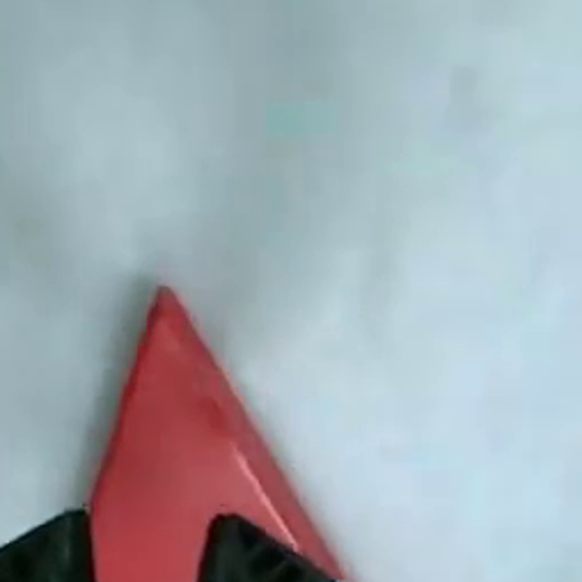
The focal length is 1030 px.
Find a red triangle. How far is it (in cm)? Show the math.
Position in the image: (179, 420)
Edge pixels: (100, 475), (329, 548)
Apparent size = sqrt((329 - 100)^2 + (548 - 475)^2) = 240 px
Real size: about 3.4 cm
Depth = focal length * real size / apparent size = 1030 * 3.4 / 240 = 14.6 cm
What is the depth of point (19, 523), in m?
0.157
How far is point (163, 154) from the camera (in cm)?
12.2
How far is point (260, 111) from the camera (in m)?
0.117
